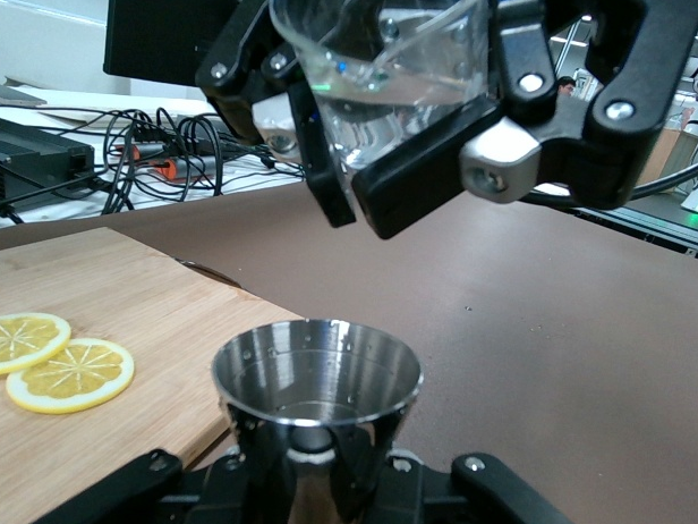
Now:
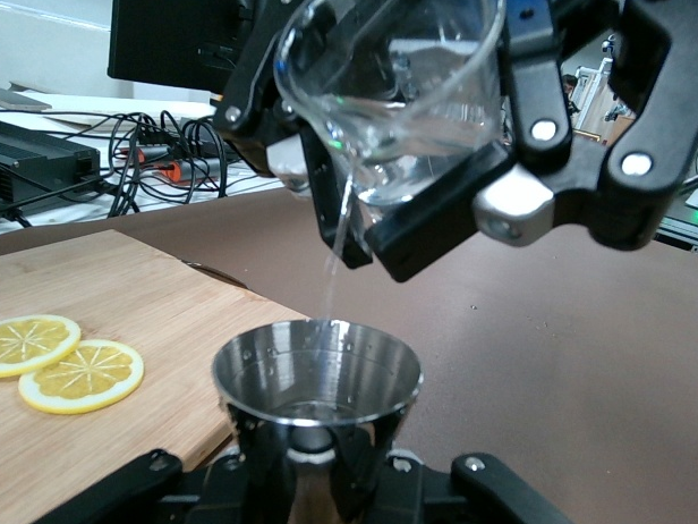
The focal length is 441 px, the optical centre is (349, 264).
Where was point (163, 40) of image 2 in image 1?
[160, 36]
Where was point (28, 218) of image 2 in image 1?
[20, 214]
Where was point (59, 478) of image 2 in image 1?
[45, 478]
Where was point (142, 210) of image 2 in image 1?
[136, 207]
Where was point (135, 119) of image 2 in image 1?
[130, 116]
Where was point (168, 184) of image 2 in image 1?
[163, 181]
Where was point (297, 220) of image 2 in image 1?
[293, 219]
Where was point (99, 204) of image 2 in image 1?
[92, 201]
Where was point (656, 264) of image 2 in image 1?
[651, 267]
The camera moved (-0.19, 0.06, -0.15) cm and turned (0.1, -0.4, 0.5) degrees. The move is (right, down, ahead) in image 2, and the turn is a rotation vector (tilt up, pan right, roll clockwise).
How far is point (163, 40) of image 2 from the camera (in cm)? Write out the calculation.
In image 1: (160, 36)
Lens distortion: small
With the camera's turn undone = (160, 36) rotated by (-0.1, 0.4, -0.5) degrees = (162, 39)
Disparity in x = 162 - 163 = -1 px, too small to triangulate
Depth by eye ≈ 76.9 cm
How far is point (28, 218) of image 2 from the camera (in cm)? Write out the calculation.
In image 1: (20, 214)
Lens distortion: small
With the camera's turn undone = (20, 214) rotated by (-0.1, 0.4, -0.5) degrees = (24, 218)
Disparity in x = 24 - 28 = -4 px, too small to triangulate
Depth by eye ≈ 43.2 cm
